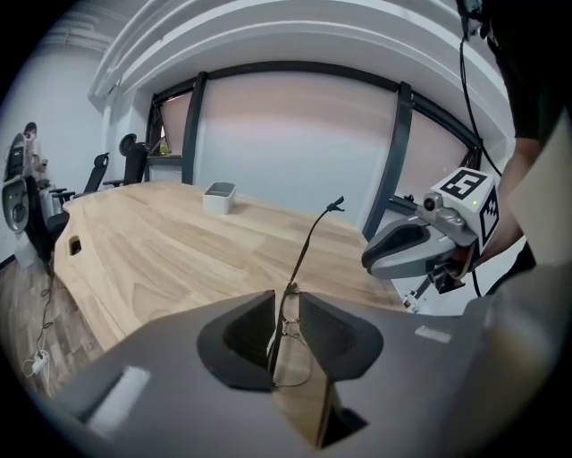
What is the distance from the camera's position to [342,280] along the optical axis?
9.72 inches

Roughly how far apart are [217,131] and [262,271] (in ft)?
4.470

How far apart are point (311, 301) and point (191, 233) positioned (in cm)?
32.3

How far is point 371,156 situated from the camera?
820mm

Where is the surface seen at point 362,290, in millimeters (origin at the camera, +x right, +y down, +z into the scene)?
(150, 123, 226)

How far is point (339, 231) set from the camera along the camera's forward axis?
50.4cm

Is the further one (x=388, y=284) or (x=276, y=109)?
(x=276, y=109)

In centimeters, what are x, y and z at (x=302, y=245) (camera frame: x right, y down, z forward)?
(4.5, 4.9, 34.9)

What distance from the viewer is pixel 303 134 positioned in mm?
880

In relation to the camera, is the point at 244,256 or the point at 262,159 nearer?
the point at 244,256

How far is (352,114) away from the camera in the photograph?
74.3 cm

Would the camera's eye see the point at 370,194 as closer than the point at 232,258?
No

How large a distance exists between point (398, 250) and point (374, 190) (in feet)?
3.235

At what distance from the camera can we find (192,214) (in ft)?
1.268

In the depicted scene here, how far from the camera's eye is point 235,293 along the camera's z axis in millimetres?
177

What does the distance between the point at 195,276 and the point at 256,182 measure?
1.019 m

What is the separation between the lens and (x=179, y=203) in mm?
445
